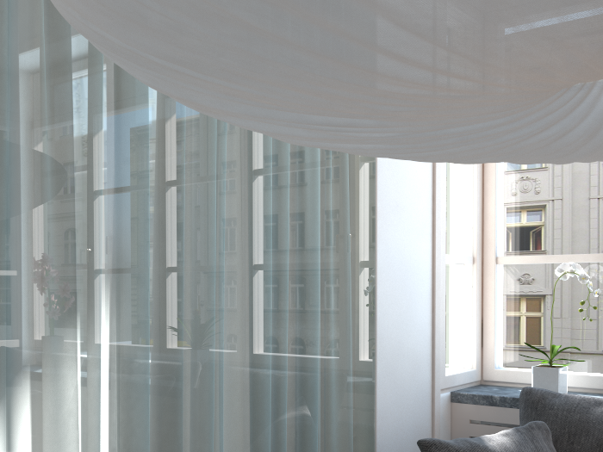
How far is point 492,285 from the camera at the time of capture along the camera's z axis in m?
3.47

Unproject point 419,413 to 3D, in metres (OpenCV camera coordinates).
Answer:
(0.47, 0.74, 2.97)

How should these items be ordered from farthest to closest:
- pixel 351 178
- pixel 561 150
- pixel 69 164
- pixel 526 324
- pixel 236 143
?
pixel 526 324 → pixel 351 178 → pixel 236 143 → pixel 69 164 → pixel 561 150

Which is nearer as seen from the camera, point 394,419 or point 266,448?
point 266,448

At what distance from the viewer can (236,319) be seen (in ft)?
6.87

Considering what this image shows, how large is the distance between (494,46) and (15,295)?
3.80ft

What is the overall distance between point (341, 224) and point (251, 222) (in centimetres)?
47

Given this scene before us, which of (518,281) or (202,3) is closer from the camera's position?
(202,3)

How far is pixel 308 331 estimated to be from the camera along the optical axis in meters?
2.38

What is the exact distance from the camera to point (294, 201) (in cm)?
235

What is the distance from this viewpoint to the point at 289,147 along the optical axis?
2340 mm

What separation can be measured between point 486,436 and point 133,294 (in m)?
1.38

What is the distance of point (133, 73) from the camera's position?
1037 mm

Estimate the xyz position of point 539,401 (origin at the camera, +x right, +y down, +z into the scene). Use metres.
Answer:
(0.85, 0.62, 2.72)

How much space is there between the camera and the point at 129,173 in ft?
5.92

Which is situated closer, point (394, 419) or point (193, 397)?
point (193, 397)

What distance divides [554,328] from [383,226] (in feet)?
199

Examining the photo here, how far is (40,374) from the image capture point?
5.11 feet

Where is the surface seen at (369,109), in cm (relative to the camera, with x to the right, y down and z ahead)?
(8, -13, 90)

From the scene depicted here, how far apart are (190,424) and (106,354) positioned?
13.6 inches

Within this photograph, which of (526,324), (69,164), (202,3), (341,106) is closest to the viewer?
(202,3)

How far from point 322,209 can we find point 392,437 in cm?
93

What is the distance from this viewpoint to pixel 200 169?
2010 millimetres
